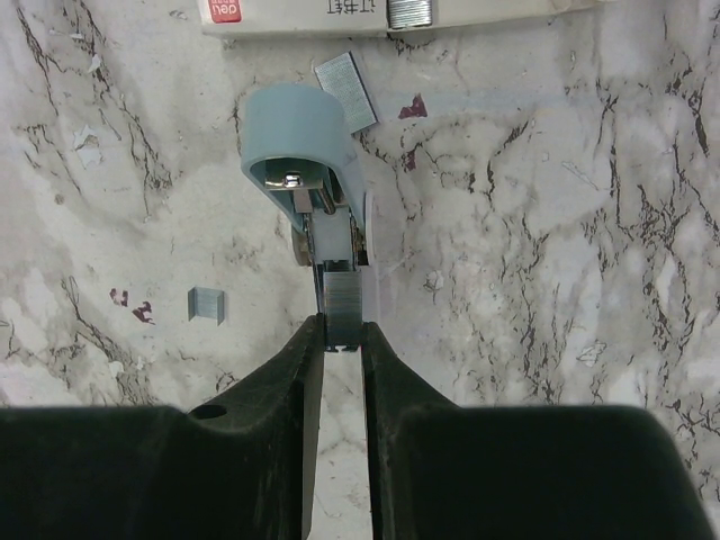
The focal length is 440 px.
How far from the point at <655, 352> is the point at <420, 135>? Report lengths in centimetres. Answer: 12.4 cm
How far from the point at <440, 188> is the point at <93, 303>? Report lengths in centimetres. Answer: 15.2 cm
How far from the point at <216, 207> is the point at <384, 204>? Report lengths in centimetres. Answer: 6.3 cm
How much farther from the camera is the point at <93, 303> than the point at <420, 135>? Report lengths in centimetres. Answer: 3.6 cm
In this picture, how far from the camera is the point at <384, 204>? Report lengths in centimetres. Answer: 16.0 cm
How far does the point at <126, 172> lie from the point of view of this shot? Report lengths in centimetres. Answer: 16.5 cm
What's the z-distance of the point at <440, 188> from the camera? Report lengths in centimetres. Answer: 15.6 cm
